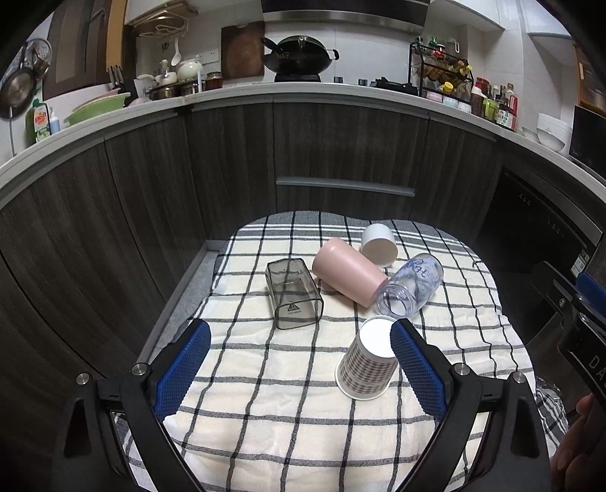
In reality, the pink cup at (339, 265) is 7 cm wide.
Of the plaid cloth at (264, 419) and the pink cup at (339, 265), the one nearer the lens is the plaid cloth.
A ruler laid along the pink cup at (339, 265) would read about 11 cm.
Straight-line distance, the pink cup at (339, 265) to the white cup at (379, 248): 10 cm.
